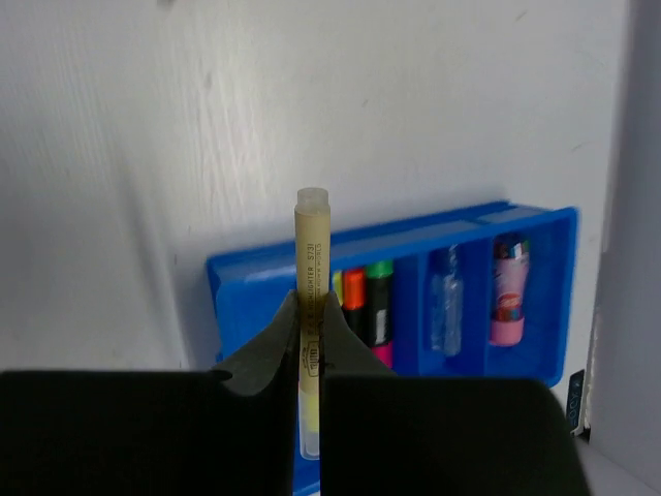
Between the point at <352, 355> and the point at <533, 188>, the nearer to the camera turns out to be the point at <352, 355>.
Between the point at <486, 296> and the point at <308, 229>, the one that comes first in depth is the point at <308, 229>.
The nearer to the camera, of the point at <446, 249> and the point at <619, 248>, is the point at <446, 249>.
